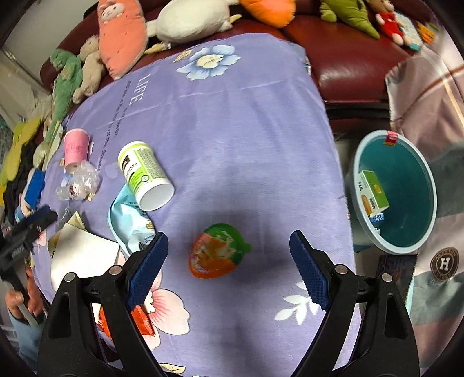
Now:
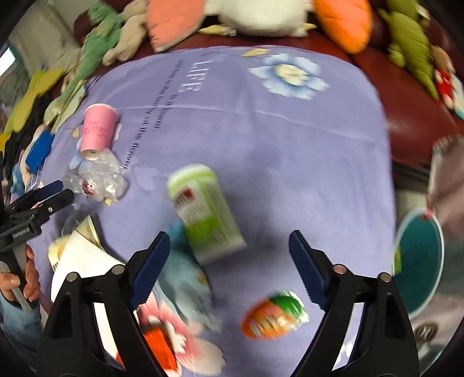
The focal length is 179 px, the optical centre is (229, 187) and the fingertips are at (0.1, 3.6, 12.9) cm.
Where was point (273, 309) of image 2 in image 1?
[205, 237]
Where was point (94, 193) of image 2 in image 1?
[78, 193]
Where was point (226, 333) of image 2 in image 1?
[181, 279]
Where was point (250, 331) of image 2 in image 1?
[195, 268]
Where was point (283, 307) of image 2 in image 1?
[213, 234]
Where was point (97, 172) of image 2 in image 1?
[78, 176]
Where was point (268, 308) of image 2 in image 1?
[203, 240]
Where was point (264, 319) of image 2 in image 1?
[200, 249]
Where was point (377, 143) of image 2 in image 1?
[288, 81]
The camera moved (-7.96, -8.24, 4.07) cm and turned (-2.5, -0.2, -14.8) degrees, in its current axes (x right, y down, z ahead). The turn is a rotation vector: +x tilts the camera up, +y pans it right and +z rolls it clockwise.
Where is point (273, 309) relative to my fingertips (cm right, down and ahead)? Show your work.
Same point in image 1: (205, 237)
Lens distortion: too large to triangulate
Depth by eye ≈ 14.0 cm
Right of the camera ≈ 4.4 cm
Down from the camera ≈ 11.9 cm
Offset = (right, down, depth) - fingertips = (4.4, 11.9, 14.0) - (0.1, 3.6, 12.9) = (4.3, 8.3, 1.1) cm
Between the fingers? no
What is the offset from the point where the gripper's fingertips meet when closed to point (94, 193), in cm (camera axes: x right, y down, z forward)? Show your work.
Same point in image 1: (78, 193)
Lens distortion: too large to triangulate
Depth by eye ≈ 20.7 cm
Right of the camera ≈ -19.8 cm
Down from the camera ≈ 1.0 cm
Offset = (right, down, depth) - fingertips = (-19.8, 1.0, 20.7) - (0.1, 3.6, 12.9) = (-19.9, -2.6, 7.8) cm
Between the fingers? no
